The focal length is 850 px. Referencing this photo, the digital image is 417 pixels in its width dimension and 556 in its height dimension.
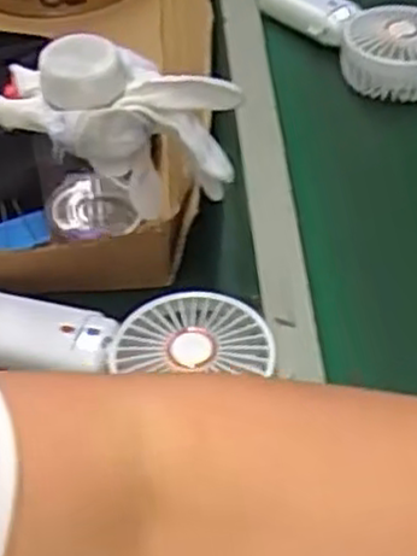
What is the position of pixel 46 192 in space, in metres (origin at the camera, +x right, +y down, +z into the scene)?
(-0.100, -0.053, 0.525)

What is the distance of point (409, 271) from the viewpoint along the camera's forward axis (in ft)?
2.55

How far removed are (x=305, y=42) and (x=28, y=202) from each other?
1.036ft

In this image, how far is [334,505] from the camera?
0.23m

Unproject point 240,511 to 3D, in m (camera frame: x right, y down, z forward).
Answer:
(0.009, 0.063, 0.226)

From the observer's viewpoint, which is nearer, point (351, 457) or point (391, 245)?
point (351, 457)

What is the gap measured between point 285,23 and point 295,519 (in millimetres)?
581

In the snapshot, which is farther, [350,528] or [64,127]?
[64,127]

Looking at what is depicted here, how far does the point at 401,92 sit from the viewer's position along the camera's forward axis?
0.69 meters

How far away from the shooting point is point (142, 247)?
496mm

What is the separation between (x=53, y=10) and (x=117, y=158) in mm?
309

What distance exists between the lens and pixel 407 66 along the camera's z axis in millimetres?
664

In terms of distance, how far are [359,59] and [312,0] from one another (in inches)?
3.41

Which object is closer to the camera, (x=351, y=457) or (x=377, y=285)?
(x=351, y=457)

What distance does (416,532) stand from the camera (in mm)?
221

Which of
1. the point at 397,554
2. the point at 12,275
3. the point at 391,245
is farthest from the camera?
the point at 391,245

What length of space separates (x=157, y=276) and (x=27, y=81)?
0.14 meters

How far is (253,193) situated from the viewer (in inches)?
22.88

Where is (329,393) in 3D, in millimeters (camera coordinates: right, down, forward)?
(36, 35, 254)

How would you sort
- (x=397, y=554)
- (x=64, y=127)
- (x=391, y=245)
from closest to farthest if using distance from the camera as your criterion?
(x=397, y=554) < (x=64, y=127) < (x=391, y=245)

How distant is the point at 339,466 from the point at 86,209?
0.33m

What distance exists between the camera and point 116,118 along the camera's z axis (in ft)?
1.46

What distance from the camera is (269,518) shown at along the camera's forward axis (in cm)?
22.5
